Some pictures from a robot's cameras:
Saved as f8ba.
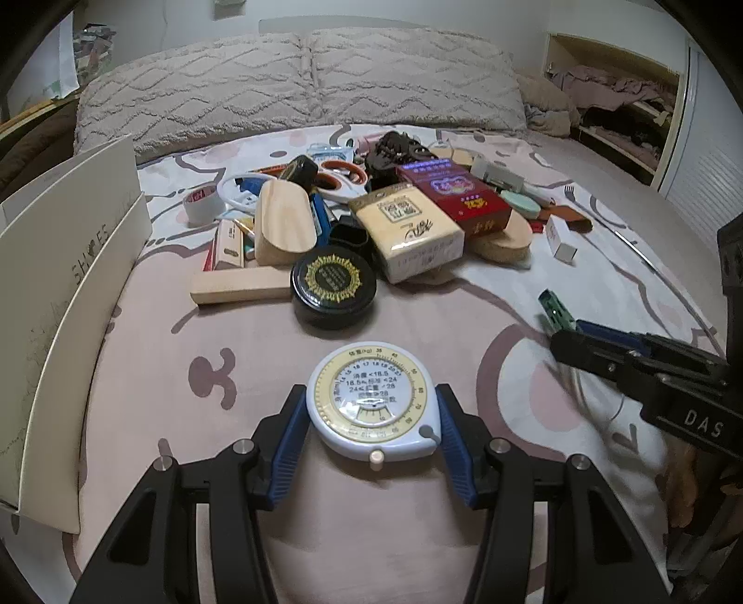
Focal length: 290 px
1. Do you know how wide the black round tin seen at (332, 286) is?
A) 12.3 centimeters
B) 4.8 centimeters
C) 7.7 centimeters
B
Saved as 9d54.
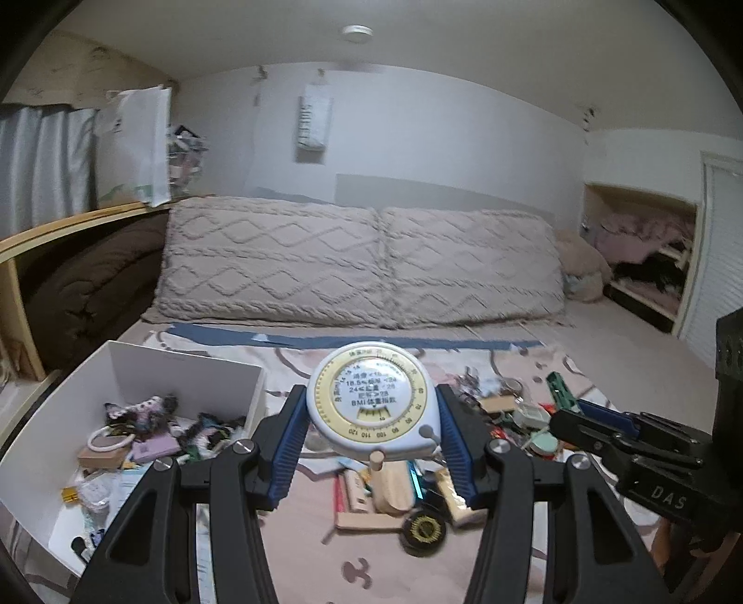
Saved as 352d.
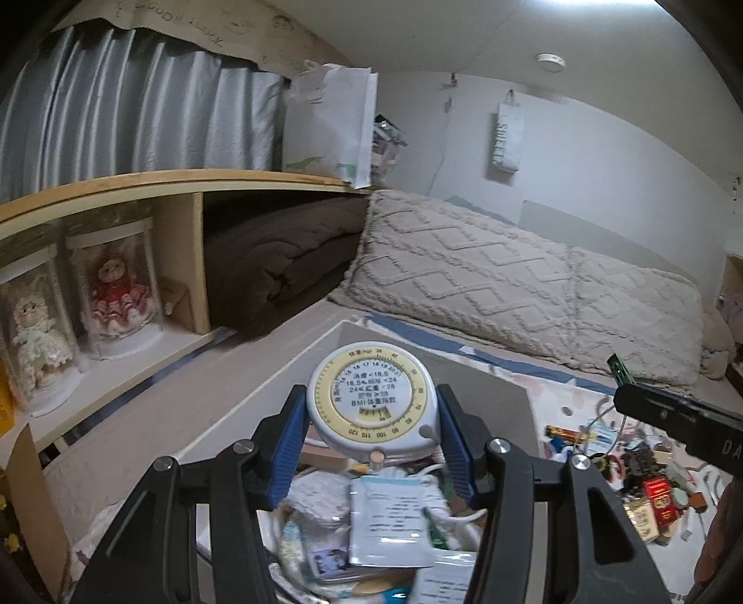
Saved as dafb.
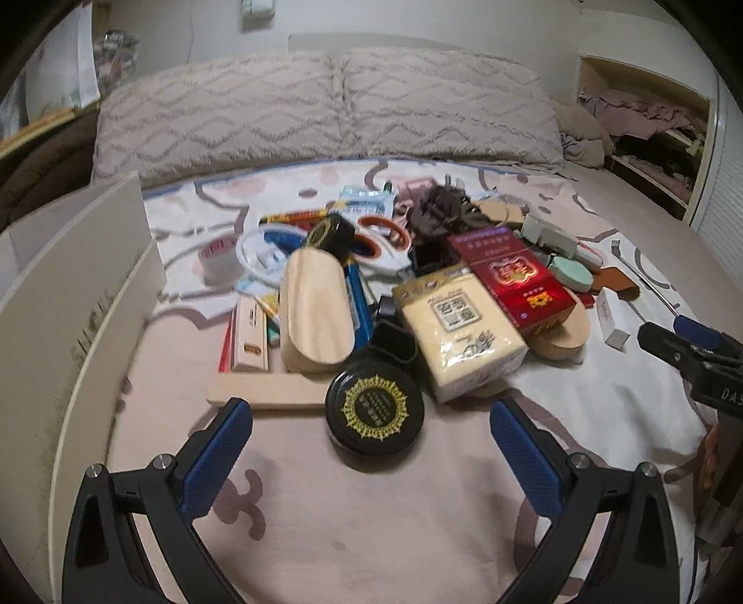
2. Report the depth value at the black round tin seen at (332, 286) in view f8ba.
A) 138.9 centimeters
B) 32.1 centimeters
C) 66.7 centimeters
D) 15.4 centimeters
D
